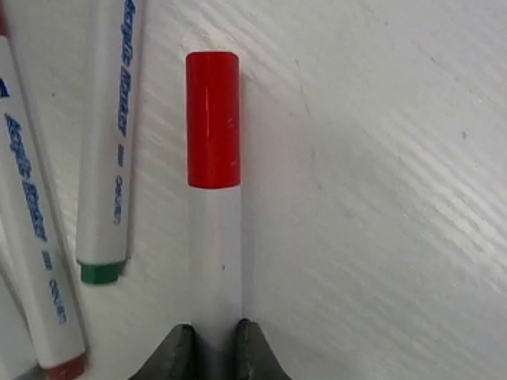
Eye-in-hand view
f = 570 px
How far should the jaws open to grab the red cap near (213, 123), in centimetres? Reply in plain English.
My estimate is 1.2 cm.
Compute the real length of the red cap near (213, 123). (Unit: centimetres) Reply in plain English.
3.0 cm.
